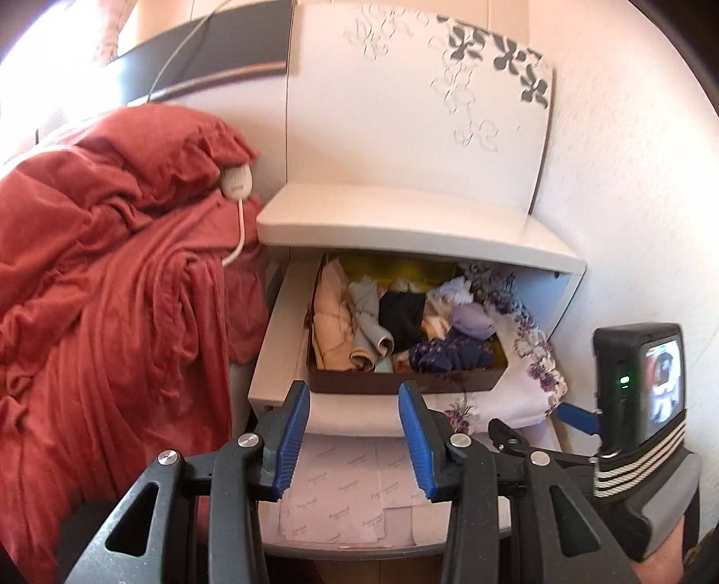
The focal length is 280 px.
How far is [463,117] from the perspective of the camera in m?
0.41

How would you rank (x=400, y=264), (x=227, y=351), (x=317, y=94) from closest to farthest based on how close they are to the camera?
(x=227, y=351) < (x=317, y=94) < (x=400, y=264)

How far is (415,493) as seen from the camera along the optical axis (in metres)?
0.35

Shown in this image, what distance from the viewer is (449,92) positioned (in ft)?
1.25

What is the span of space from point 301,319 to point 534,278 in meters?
0.47

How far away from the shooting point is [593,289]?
0.34m

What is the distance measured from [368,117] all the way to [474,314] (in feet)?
1.30

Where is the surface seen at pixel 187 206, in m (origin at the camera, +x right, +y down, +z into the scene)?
(-0.250, -0.153, 0.336)

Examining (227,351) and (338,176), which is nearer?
(227,351)

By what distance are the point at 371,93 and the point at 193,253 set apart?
1.353 ft

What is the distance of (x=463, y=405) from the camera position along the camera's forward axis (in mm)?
351

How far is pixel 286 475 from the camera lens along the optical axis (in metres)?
0.07

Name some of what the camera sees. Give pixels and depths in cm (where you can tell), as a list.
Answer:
- grey roll (370, 321): 36.0 cm
- white corded controller (236, 182): 40.6 cm
- red blanket (112, 292)
- brown box (375, 382): 34.4 cm
- beige garment (328, 323): 37.9 cm
- white bedside cabinet (404, 224): 35.0 cm

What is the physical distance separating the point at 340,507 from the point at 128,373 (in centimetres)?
32.5

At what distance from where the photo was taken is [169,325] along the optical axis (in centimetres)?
22.6

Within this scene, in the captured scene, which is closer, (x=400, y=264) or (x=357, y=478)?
(x=357, y=478)

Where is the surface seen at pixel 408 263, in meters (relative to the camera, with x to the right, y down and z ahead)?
(0.109, -0.094, 0.562)

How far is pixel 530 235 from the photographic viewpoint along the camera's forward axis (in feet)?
1.30
